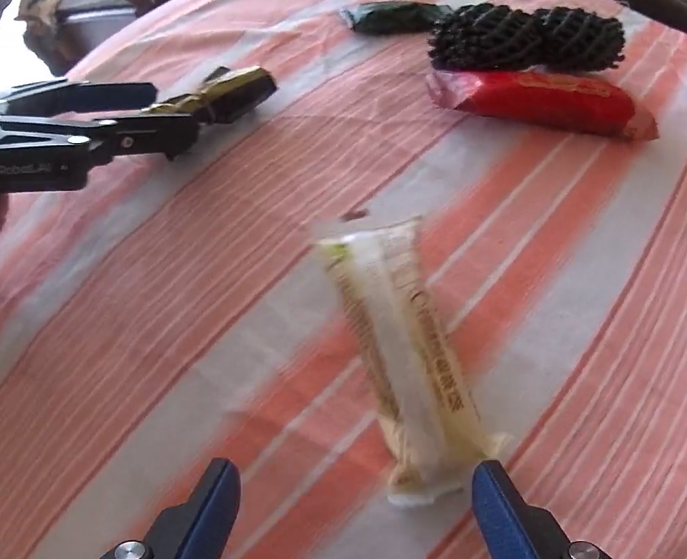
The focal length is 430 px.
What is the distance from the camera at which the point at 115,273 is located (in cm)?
18.3

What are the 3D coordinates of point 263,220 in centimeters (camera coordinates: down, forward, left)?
(-2.6, 18.4, 3.5)

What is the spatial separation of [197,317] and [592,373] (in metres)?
0.152

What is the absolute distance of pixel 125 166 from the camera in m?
0.225

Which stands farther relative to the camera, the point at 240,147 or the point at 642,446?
the point at 240,147

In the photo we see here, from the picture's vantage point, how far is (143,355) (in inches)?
6.25

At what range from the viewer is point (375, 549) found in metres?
0.113

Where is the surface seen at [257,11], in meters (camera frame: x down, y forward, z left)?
(-0.237, 0.315, 0.073)

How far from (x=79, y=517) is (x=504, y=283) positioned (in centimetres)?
19.2

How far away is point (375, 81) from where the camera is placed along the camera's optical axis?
0.750 ft

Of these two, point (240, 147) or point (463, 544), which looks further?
point (240, 147)

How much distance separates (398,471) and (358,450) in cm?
1.6

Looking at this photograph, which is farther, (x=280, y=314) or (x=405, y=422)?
(x=280, y=314)

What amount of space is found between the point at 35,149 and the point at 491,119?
0.208m

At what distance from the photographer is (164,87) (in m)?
0.268

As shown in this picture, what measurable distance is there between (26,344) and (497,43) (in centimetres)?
28.4

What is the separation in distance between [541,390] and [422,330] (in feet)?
0.169

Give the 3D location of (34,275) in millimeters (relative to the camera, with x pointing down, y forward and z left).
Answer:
(-11, 195, 172)

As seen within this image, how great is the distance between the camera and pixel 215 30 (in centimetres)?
30.2

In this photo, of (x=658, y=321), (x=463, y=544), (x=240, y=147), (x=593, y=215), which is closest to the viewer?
(x=463, y=544)

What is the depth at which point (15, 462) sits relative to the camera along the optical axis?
0.141 meters

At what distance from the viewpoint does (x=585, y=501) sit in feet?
0.360

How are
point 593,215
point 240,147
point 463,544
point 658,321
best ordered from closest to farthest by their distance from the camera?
point 463,544, point 658,321, point 593,215, point 240,147
